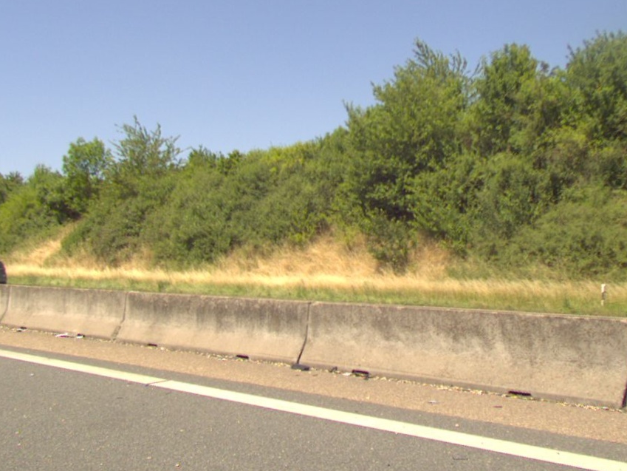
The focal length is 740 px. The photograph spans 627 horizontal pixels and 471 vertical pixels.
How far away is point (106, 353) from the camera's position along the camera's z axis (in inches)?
412

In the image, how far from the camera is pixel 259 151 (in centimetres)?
4730

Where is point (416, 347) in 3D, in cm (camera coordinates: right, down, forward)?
(116, 122, 834)

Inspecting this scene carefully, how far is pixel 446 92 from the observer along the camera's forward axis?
3674 centimetres

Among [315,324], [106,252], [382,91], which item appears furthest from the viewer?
[106,252]

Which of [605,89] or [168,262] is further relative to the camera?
[168,262]

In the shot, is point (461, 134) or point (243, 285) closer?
point (243, 285)

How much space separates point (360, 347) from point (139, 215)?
4387 cm

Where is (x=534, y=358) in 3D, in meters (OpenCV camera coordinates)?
(2.20, 1.20, 7.37)

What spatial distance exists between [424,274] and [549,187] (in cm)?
663

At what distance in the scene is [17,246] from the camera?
59.1 metres

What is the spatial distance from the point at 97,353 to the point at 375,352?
4.23 metres

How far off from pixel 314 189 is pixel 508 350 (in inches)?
1328

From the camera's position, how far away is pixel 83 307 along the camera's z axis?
12793mm

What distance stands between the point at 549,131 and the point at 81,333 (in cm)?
2622

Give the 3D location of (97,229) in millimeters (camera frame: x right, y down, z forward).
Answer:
(-15340, -422, 52029)

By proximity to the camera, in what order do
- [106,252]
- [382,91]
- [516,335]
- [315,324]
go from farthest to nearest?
[106,252] → [382,91] → [315,324] → [516,335]

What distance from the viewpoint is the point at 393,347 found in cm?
842

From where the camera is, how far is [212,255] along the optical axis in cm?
4201

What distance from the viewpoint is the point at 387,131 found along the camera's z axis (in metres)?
36.6

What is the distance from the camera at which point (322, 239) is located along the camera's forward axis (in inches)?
1577

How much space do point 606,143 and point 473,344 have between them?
27.3m

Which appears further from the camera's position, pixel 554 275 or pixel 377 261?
pixel 377 261
